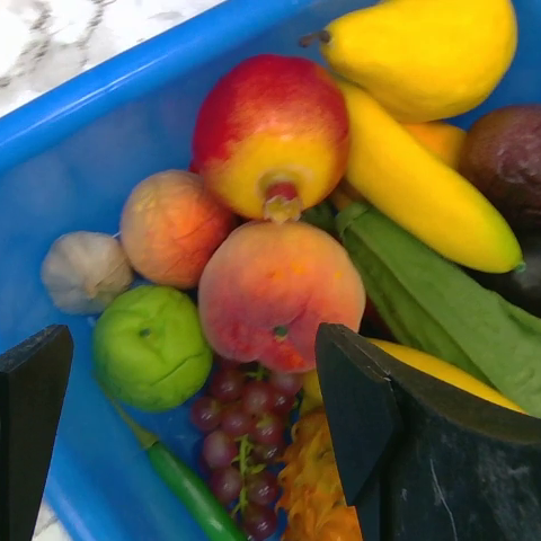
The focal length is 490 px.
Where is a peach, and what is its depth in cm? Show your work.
Location: (281, 284)
Opposite edges: (198, 296), (365, 296)
Span in the image = 365 − 198 = 167 px
Physical span ≈ 7.9 cm
Distance from the camera = focal length × physical span / span in the image = 490 × 7.9 / 167 = 23.2 cm
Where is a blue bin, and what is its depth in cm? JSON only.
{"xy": [32, 180], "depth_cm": 20.6}
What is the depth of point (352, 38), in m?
0.219
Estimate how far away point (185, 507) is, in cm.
26.5
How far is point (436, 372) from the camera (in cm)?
21.7
